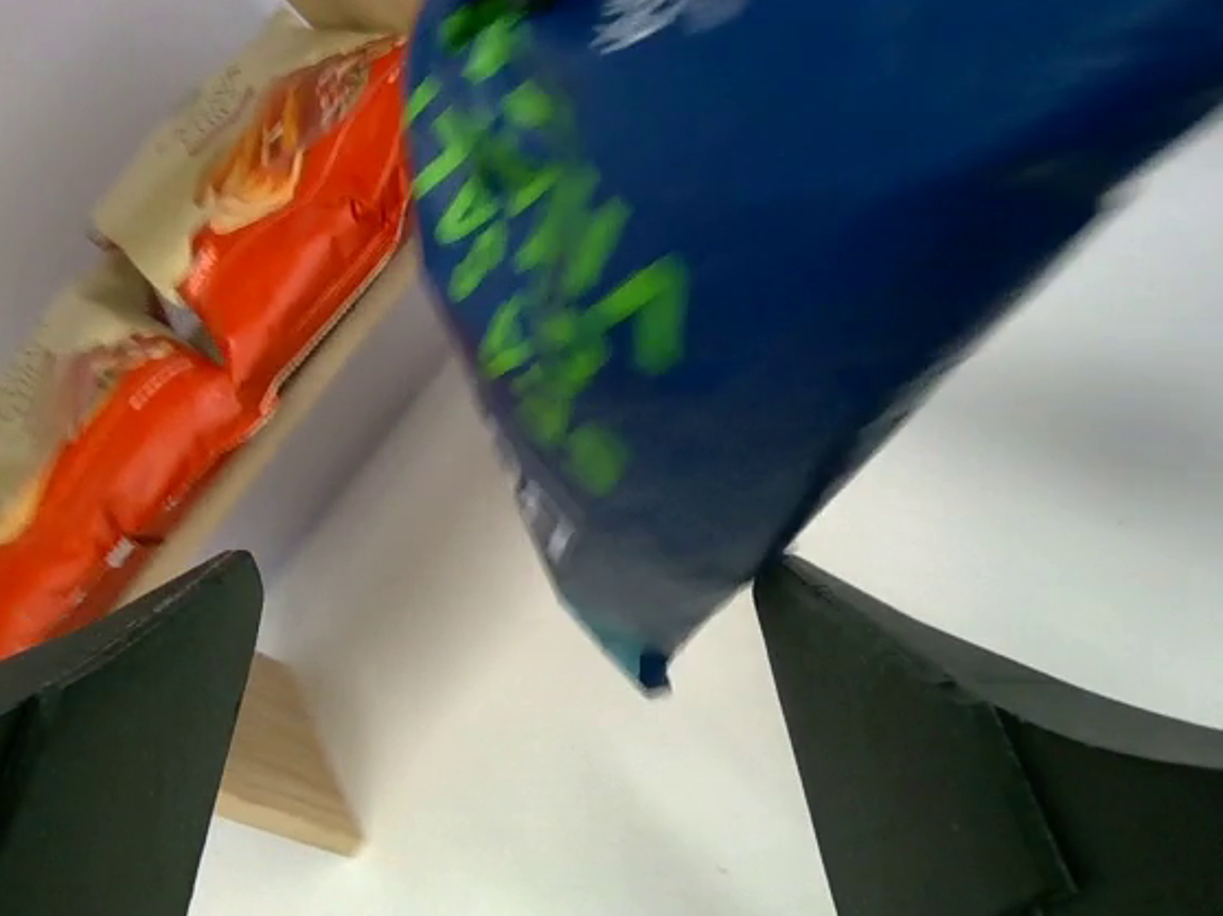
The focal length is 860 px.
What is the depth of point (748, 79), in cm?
7.8
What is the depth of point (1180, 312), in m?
0.37
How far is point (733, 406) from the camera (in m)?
0.09
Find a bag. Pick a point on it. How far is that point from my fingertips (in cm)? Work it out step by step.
Where the fingertips would meet: at (514, 581), depth ≈ 14.9 cm
Bag: at (261, 204), depth ≈ 39.2 cm
Ahead = object depth − fingertip depth = 39.2 − 14.9 = 24.3 cm
Right of the fingertips ≈ -11.9 cm
Down from the fingertips ≈ -14.2 cm
Total distance = √(ahead² + right² + down²) = √(24.3² + (-11.9)² + (-14.2)²) = 30.6 cm
